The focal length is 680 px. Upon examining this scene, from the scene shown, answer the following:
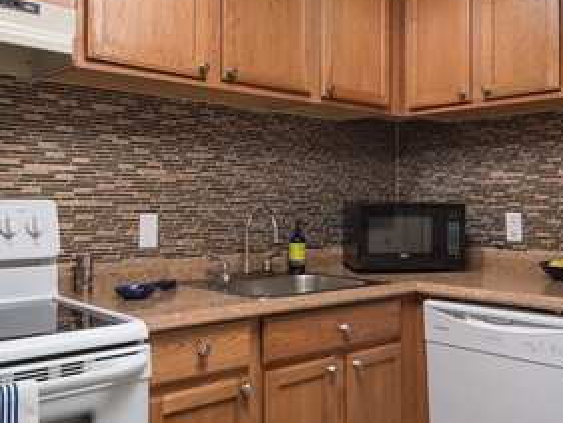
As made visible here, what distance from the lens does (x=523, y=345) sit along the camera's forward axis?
6.36 feet

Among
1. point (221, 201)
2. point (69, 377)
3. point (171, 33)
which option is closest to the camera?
point (69, 377)

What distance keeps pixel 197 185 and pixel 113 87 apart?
432mm

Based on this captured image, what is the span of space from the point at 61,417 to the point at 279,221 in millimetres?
1460

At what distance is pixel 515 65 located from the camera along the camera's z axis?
95.9 inches

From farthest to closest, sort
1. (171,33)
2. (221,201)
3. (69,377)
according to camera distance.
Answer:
(221,201)
(171,33)
(69,377)

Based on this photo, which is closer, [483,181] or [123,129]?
[123,129]

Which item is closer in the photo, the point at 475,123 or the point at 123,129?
the point at 123,129

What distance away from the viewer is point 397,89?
280 cm

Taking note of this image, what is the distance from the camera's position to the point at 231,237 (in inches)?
102

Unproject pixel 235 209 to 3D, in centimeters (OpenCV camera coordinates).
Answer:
(-16, 0, 261)

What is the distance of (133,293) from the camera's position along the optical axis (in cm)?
199

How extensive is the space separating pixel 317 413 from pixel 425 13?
1.65m

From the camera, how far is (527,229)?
270 cm

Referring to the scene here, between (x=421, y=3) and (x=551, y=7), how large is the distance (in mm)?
592

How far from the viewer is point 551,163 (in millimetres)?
2624

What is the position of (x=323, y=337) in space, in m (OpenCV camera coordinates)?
(0.13, 0.38, 2.05)

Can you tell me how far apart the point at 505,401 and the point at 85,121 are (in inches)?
61.9

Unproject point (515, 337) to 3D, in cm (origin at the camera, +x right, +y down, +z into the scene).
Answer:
(71, 38, 196)

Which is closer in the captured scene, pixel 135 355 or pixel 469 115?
pixel 135 355

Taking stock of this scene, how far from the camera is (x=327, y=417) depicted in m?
2.05

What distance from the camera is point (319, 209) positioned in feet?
9.46

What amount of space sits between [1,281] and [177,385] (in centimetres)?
55
